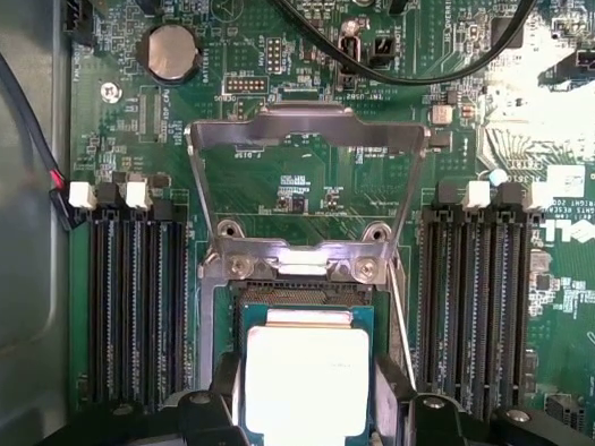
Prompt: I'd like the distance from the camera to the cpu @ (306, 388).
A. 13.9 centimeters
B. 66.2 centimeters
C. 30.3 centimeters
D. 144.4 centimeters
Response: A.

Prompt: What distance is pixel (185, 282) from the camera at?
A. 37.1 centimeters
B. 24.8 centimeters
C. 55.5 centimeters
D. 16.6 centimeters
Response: D.

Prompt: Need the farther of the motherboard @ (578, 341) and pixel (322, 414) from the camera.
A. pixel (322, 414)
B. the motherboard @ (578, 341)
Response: B.

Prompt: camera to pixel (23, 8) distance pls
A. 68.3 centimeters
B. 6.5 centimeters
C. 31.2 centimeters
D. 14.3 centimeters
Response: D.

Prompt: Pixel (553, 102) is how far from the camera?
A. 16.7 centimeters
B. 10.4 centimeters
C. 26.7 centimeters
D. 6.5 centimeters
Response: A.

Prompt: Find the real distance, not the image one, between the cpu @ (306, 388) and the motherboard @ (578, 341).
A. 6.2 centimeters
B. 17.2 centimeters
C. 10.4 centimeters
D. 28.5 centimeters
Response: C.

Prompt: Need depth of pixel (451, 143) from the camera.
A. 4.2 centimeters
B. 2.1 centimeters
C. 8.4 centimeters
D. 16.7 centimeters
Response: D.

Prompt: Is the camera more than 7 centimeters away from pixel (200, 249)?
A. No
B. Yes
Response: B.

